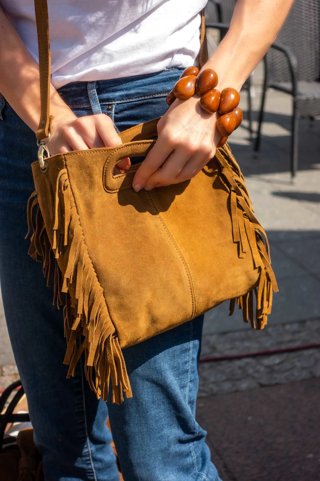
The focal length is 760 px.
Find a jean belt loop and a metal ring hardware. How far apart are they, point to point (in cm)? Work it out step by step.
Jean belt loop: pixel (93, 97), depth ~ 111.5 cm
Metal ring hardware: pixel (43, 157), depth ~ 107.7 cm
Offset across the image ~ 11.5 cm
Depth offset = 111.5 - 107.7 = 3.8 cm
Total distance = sqrt(offset across the image**2 + depth offset**2) = sqrt(11.5**2 + 3.8**2) = 12.1 cm
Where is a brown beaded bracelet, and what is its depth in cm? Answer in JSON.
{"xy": [209, 98], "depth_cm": 104.4}
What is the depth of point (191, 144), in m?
1.036
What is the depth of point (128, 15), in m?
1.085
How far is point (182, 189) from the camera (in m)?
1.137
